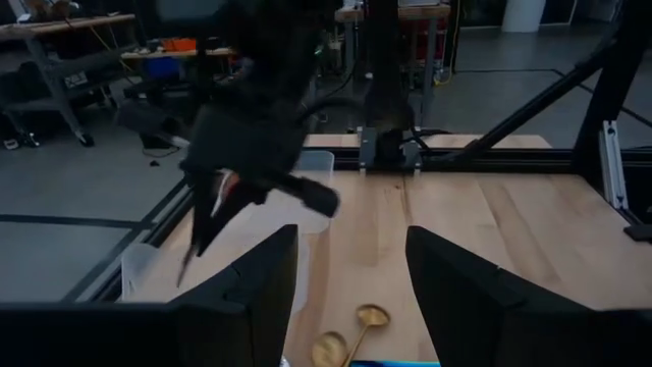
Operator: How much reach is still needed along the approach axis to get level with the gold spoon at pixel x=329, y=348, in inches? Number only.
Robot: 6.6
Operator: In the gripper frame, what's the up/down move from the current aim to the gold spoon at pixel x=329, y=348, in inches? Number only. Count down as positive.
Robot: +8.7
Operator: In the left-right direction, how far is the gold spoon at pixel x=329, y=348 from the fingers, in inches? Number only. Positive means right.
Robot: -0.4
